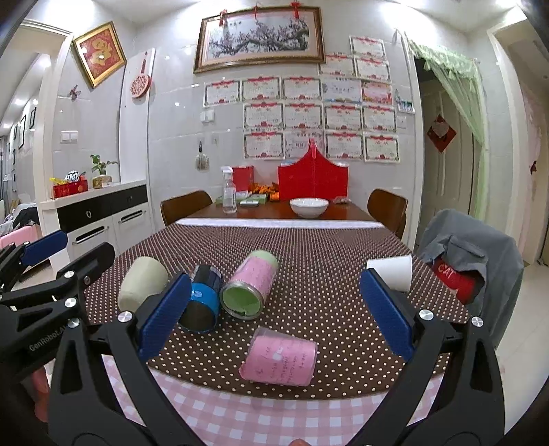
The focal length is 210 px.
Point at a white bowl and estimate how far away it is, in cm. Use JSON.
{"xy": [307, 208], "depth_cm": 84.0}
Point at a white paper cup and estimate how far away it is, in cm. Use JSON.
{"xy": [395, 270], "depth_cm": 32.4}
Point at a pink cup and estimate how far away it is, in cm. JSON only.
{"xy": [279, 358], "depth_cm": 17.3}
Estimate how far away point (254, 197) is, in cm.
123.2
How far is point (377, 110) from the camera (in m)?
1.238
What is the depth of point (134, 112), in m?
1.363
